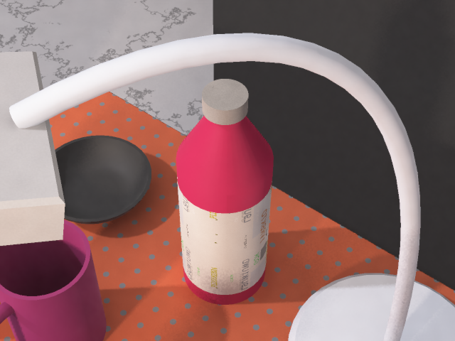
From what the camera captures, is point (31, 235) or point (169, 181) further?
point (169, 181)

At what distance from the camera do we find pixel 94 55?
1779mm

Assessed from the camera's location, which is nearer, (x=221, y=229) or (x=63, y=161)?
(x=221, y=229)

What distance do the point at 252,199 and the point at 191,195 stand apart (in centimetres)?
4.2

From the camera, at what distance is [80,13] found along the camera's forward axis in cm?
188.5

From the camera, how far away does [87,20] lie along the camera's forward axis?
1.868 meters

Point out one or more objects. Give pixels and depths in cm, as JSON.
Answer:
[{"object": "bowl", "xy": [102, 177], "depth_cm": 70.1}]

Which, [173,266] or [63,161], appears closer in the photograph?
[173,266]

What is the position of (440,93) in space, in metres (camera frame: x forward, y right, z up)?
(0.829, 0.231, 0.084)

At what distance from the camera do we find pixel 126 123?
0.753m

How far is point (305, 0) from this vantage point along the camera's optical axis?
2.860 ft

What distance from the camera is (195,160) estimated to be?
1.683ft

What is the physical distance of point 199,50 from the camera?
29.9 centimetres

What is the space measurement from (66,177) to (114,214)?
6.3 cm

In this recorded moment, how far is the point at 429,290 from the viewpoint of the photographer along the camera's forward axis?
60.5 centimetres

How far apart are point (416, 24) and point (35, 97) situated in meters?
0.578

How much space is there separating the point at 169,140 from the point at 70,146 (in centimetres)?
9.7

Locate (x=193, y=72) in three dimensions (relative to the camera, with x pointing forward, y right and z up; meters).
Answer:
(1.743, -0.077, 0.225)
